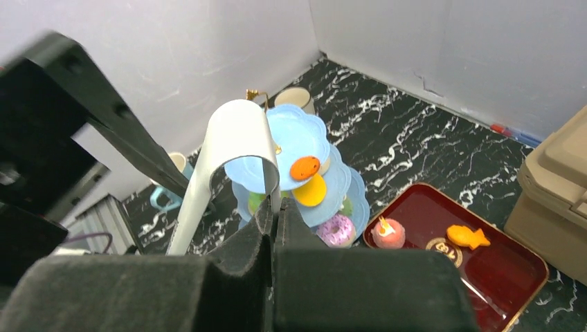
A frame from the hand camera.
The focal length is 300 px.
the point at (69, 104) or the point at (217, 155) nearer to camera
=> the point at (217, 155)
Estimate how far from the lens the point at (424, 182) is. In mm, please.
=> 587 mm
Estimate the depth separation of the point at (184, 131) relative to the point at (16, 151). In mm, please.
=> 654 mm
